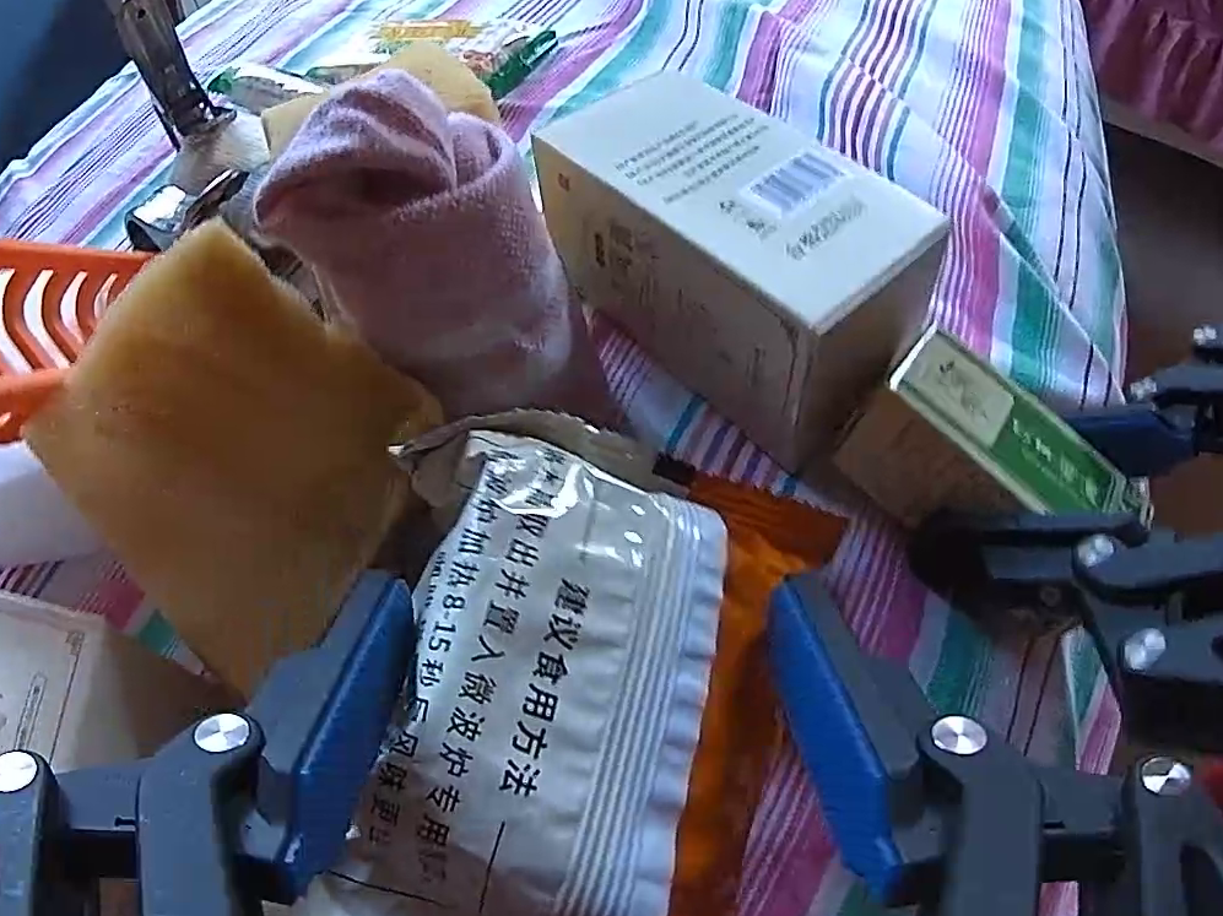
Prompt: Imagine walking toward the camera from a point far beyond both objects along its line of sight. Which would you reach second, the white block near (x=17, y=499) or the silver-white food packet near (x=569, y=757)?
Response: the silver-white food packet

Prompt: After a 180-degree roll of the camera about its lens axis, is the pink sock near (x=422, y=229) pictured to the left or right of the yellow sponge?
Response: left

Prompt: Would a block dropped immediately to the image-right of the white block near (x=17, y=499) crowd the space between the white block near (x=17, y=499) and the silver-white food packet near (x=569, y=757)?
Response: yes

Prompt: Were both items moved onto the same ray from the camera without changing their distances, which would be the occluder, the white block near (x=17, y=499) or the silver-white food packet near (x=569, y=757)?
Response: the silver-white food packet

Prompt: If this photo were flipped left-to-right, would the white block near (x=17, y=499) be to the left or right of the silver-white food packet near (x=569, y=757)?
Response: right

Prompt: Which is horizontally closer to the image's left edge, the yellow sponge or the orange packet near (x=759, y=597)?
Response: the yellow sponge

